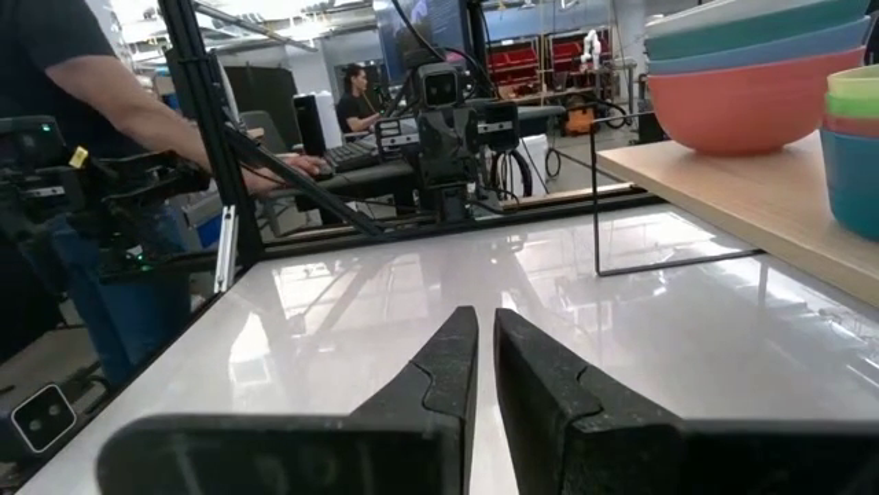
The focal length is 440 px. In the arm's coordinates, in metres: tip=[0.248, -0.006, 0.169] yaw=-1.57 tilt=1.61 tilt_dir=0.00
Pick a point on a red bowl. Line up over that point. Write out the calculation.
Red bowl: pixel (849, 125)
Spot straight below the gripper: below the picture
Error right in the picture ≈ 0.166 m
Error up in the picture ≈ 0.096 m
Picture right, in the arm's axes = (cos(yaw), sin(yaw)) = (cos(-1.57), sin(-1.57)) = (0.001, -1.000)
Picture up, in the arm's axes = (-sin(yaw), cos(yaw)) = (1.000, 0.001)
Move = error right × picture right + error up × picture up = 0.166 × (0.001, -1.000) + 0.096 × (1.000, 0.001) = (0.096, -0.166) m
Target = tip + move = (0.248, -0.006) + (0.096, -0.166) = (0.344, -0.172) m
Distance to move = √(0.096² + (-0.166)²) = 0.192 m
Lined up to begin with (within 0.02 m)? 0.192 ≥ 0.02, so no
